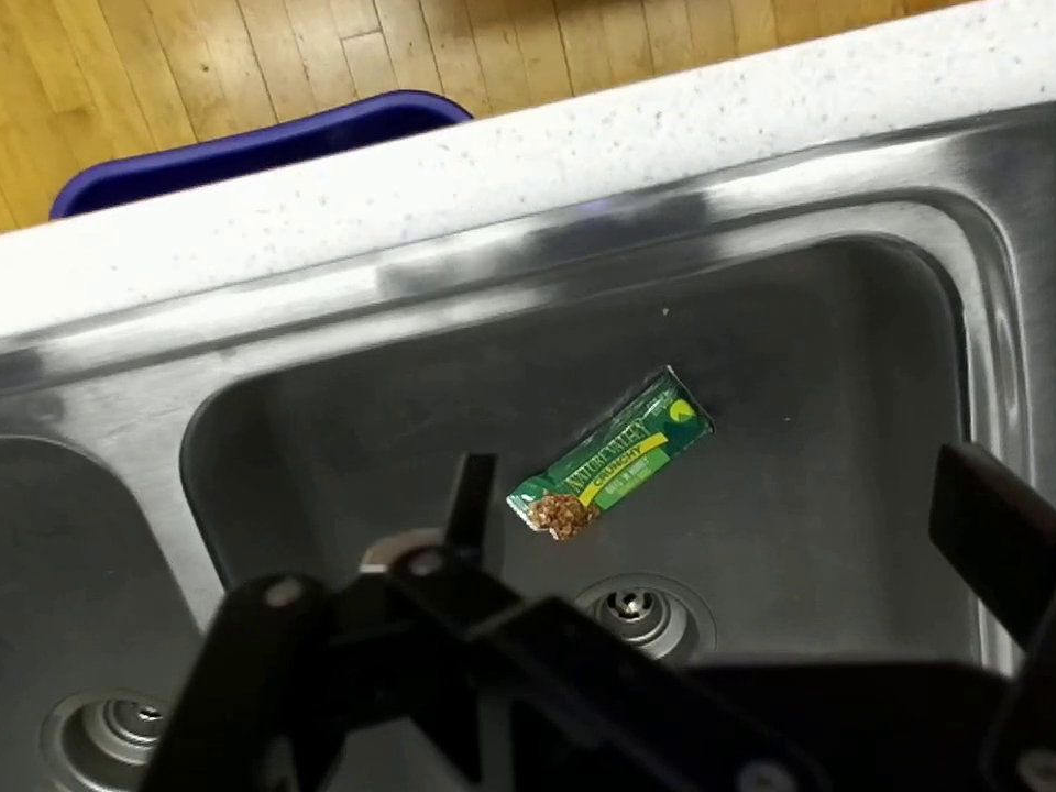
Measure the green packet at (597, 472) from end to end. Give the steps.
Real size ~ 12.6 cm
Opposite edges: (530, 526), (691, 398)
Size in pixels = sqrt((691 - 530)**2 + (526 - 398)**2) = 206 px
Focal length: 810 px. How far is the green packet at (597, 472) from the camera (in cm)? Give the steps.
Distance from the camera = focal length * real size / size in pixels = 810 * 12.6 / 206 = 49.5 cm
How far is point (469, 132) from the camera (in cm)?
32.6
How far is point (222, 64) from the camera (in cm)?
114.9
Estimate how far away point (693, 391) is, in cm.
48.4
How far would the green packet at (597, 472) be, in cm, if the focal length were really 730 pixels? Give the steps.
Distance from the camera = focal length * real size / size in pixels = 730 * 12.6 / 206 = 44.7 cm
